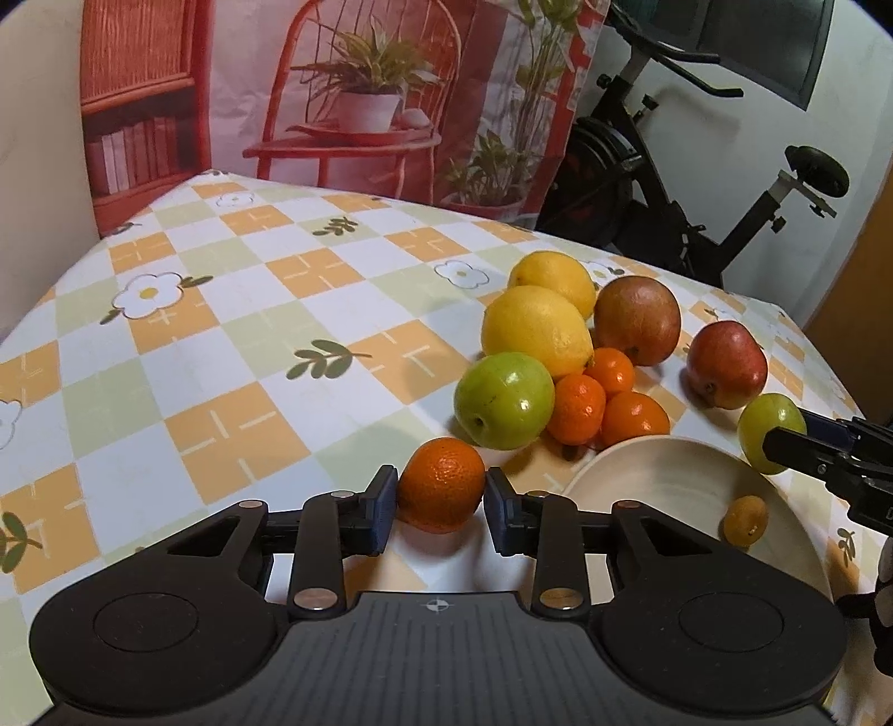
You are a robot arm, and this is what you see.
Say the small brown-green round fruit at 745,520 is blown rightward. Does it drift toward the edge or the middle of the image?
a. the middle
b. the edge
b
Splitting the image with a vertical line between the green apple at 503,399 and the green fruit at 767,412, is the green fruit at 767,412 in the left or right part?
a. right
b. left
a
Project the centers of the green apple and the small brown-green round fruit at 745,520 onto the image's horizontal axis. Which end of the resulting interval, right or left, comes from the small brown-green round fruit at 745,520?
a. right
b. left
a
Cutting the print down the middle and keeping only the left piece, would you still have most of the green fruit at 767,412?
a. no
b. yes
a
